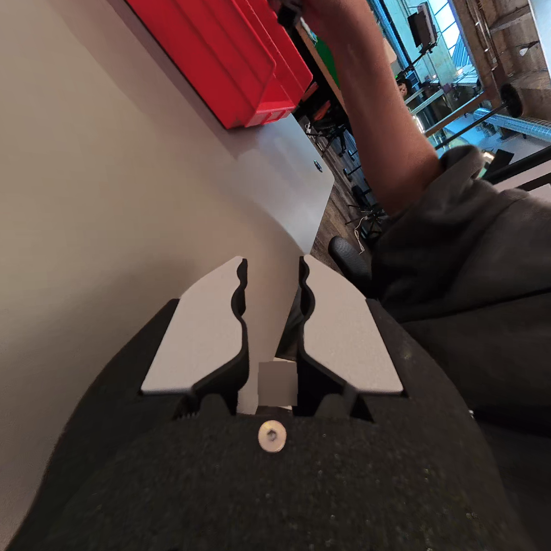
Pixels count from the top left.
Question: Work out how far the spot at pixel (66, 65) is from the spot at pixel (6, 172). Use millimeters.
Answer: 125

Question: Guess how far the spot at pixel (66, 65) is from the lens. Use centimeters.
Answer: 19.0

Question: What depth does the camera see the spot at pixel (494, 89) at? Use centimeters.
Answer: 446.7

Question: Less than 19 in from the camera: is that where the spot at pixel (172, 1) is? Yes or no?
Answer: yes

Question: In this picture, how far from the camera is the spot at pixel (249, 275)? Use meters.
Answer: 0.249

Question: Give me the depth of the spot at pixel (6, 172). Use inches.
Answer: 5.3

